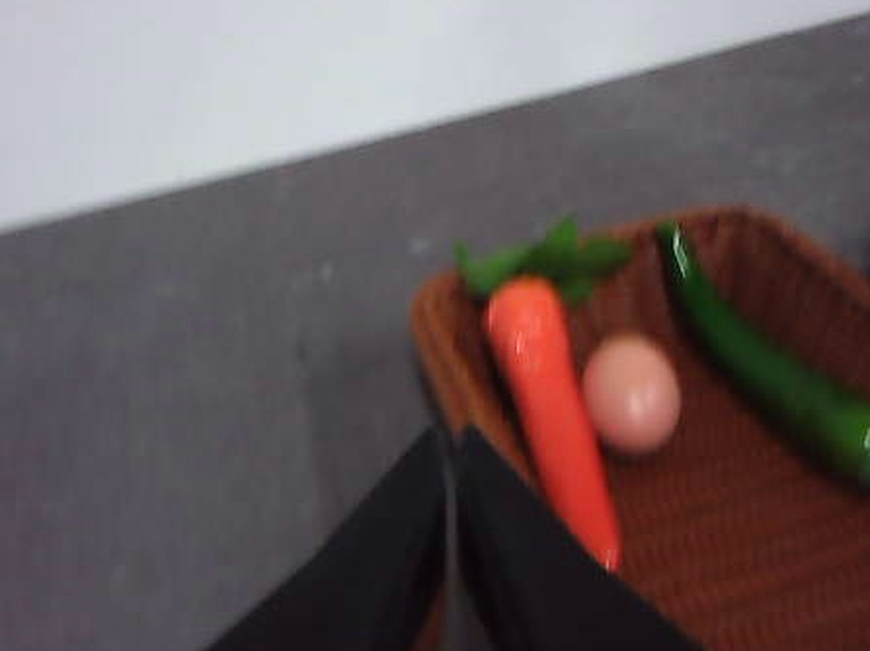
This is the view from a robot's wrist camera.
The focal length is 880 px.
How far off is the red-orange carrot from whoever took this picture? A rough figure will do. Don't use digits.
thirty-seven centimetres
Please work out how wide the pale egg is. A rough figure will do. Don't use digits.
four centimetres
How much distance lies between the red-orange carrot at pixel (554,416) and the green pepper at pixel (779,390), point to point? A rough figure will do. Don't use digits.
ten centimetres
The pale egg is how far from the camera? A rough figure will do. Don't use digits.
thirty-eight centimetres
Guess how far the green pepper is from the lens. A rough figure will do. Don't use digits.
thirty-eight centimetres
